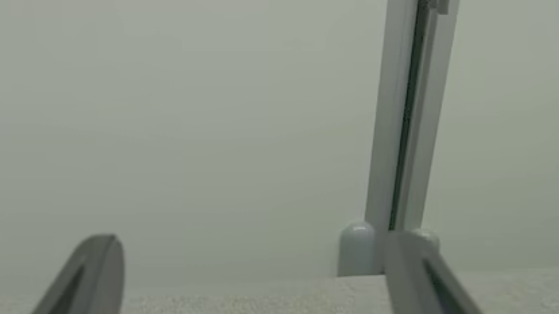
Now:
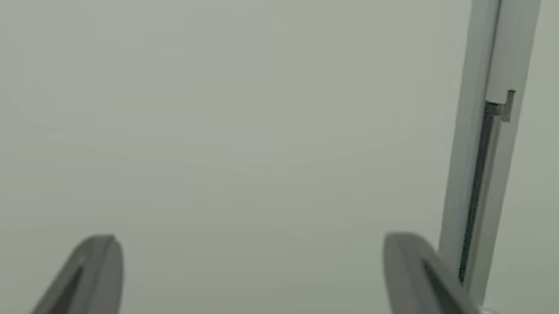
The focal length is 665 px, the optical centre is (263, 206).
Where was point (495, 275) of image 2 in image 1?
[432, 188]
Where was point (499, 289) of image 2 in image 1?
[436, 203]
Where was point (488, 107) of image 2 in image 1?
out of view
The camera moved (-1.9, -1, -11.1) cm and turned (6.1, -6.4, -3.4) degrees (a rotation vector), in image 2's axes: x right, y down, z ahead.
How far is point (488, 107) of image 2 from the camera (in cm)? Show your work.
In image 1: out of view, so can't triangulate
Depth ≈ 74.0 cm
